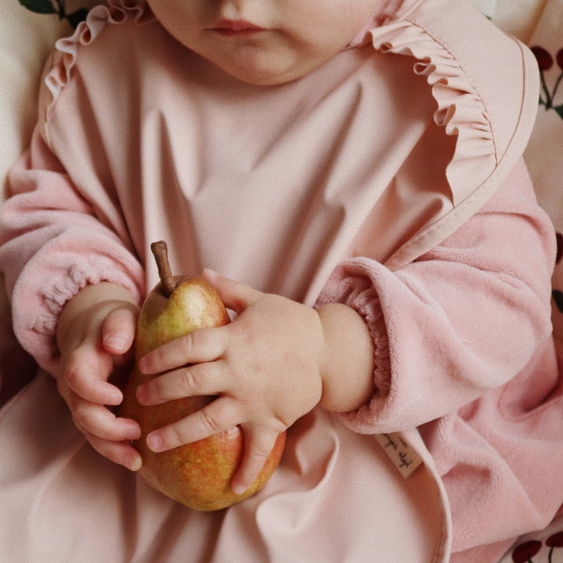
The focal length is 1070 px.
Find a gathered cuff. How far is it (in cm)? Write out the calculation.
Pixel: (377, 330)
Opposite edges: (352, 266), (377, 430)
Size in pixels = sqrt((377 - 352)**2 + (430 - 266)**2) = 166 px
Actual size ~ 7.6 cm
Depth = focal length * actual size / size in pixels = 1070 * 7.6 / 166 = 49.0 cm
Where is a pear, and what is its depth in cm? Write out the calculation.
Pixel: (214, 452)
Opposite edges: (160, 241), (205, 508)
Size in pixels = sqrt((205 - 160)**2 + (508 - 241)**2) = 271 px
Actual size ~ 11.5 cm
Depth = focal length * actual size / size in pixels = 1070 * 11.5 / 271 = 45.4 cm
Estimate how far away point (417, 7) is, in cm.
52.9
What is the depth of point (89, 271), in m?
0.528
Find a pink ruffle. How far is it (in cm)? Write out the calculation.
Pixel: (450, 102)
Opposite edges: (403, 19), (485, 177)
Size in pixels = sqrt((485 - 403)**2 + (177 - 19)**2) = 178 px
Actual size ~ 8.3 cm
Depth = focal length * actual size / size in pixels = 1070 * 8.3 / 178 = 49.9 cm
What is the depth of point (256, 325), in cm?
46.1
